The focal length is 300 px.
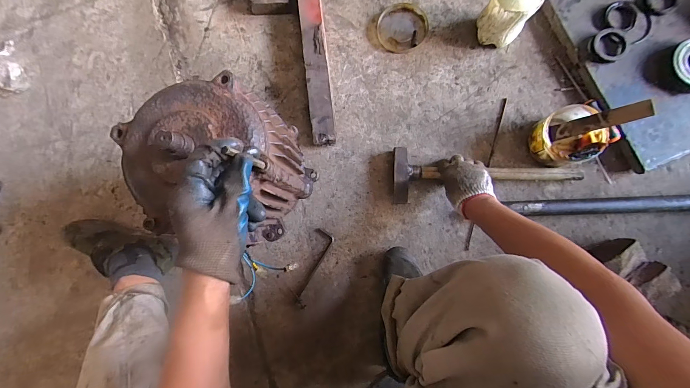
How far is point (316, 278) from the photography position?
66.3cm

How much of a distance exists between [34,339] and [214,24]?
0.845 metres

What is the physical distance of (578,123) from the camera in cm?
62.1

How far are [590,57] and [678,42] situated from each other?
17.7 centimetres

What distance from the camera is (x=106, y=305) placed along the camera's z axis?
20.78 inches

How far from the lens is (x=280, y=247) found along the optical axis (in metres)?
0.674

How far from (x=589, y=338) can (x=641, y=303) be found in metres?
0.145

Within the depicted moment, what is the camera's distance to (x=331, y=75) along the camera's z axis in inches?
27.79

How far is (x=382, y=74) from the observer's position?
0.702 metres

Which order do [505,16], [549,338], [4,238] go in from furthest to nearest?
[4,238], [505,16], [549,338]

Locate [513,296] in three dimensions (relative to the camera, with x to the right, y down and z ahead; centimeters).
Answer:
(13.2, 8.0, 23.6)

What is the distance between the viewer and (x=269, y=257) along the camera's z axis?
0.669 meters

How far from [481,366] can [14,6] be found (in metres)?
1.263

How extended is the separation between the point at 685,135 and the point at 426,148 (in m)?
0.520

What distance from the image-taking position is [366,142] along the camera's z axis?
68.8cm

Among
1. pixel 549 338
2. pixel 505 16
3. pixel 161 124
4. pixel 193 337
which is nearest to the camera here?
pixel 549 338

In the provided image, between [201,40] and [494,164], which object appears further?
[201,40]

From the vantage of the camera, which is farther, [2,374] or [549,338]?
[2,374]

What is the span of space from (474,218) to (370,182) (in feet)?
0.789

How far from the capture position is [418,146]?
0.680 m

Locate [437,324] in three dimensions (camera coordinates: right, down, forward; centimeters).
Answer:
(8.9, 12.6, 29.0)

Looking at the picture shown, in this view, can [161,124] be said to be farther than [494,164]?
No

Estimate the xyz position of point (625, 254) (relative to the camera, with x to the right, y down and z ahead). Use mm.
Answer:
(527, 114, 566)
